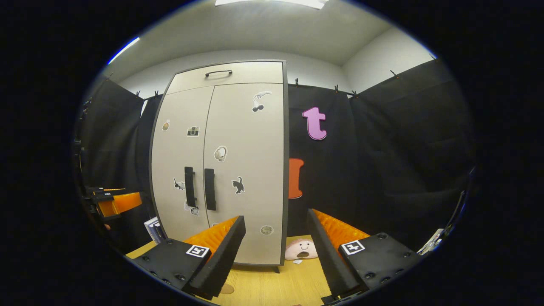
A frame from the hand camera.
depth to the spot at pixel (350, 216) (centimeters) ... 89.2
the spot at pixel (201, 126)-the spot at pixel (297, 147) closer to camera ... spot at pixel (201, 126)
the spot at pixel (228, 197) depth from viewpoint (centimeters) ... 43.6
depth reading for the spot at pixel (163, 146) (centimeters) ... 41.8
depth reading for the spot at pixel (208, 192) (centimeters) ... 41.9
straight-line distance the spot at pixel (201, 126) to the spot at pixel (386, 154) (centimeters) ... 112.2
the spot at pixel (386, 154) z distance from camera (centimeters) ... 70.8
